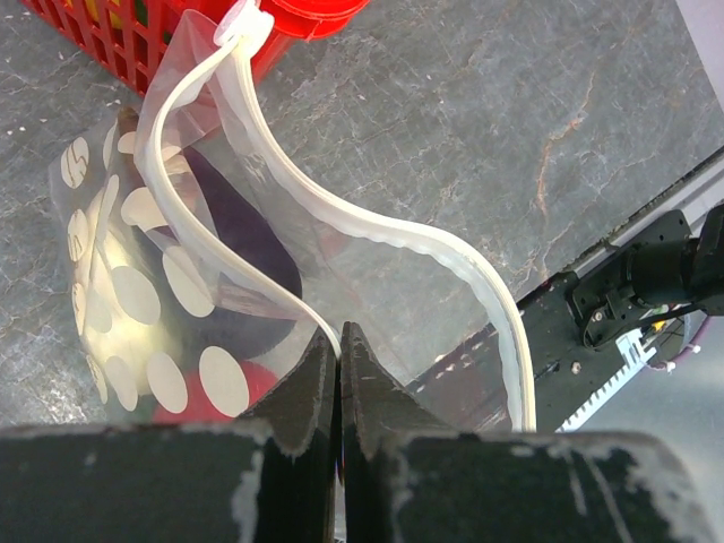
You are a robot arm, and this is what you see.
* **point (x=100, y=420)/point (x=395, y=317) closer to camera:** point (x=100, y=420)
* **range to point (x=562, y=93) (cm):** 50.6
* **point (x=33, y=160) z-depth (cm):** 30.3
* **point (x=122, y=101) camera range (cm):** 32.8
